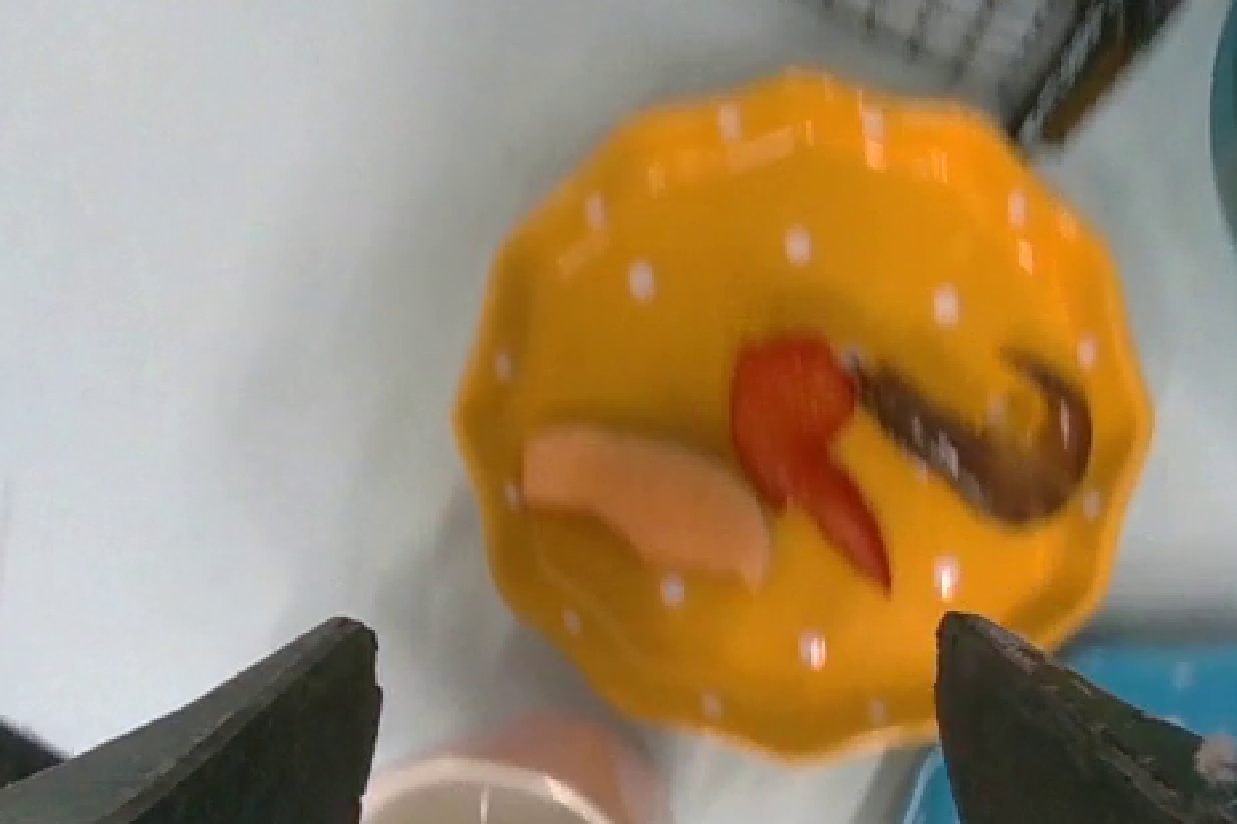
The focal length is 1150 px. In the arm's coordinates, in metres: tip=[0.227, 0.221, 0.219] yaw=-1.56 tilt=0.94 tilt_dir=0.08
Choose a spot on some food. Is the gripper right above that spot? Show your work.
Food: at (621, 477)
Spot straight below the gripper: (720, 597)
Offset right in the image ≈ -0.029 m
Offset up in the image ≈ 0.036 m
Image right, in the arm's axes = (cos(yaw), sin(yaw)) = (cos(-1.56), sin(-1.56)) = (0.011, -1.000)
Image up, in the arm's axes = (-sin(yaw), cos(yaw)) = (1.000, 0.011)
Move = offset right × image right + offset up × image up = -0.029 × (0.011, -1.000) + 0.036 × (1.000, 0.011) = (0.036, 0.029) m
Goal = tip + move = (0.227, 0.221) + (0.036, 0.029) = (0.263, 0.250) m
Length of the move = √(0.036² + 0.029²) = 0.046 m
Lined up (within 0.02 m)? 0.046 ≥ 0.02, so no
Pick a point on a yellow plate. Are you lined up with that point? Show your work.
Yellow plate: at (802, 203)
Spot straight below the gripper: (720, 597)
Offset right in the image ≈ 0.025 m
Offset up in the image ≈ 0.117 m
Image right, in the arm's axes = (cos(yaw), sin(yaw)) = (cos(-1.56), sin(-1.56)) = (0.011, -1.000)
Image up, in the arm's axes = (-sin(yaw), cos(yaw)) = (1.000, 0.011)
Move = offset right × image right + offset up × image up = 0.025 × (0.011, -1.000) + 0.117 × (1.000, 0.011) = (0.117, -0.024) m
Goal = tip + move = (0.227, 0.221) + (0.117, -0.024) = (0.344, 0.197) m
Length of the move = √(0.117² + (-0.024)²) = 0.119 m
Lined up (within 0.02 m)? 0.119 ≥ 0.02, so no
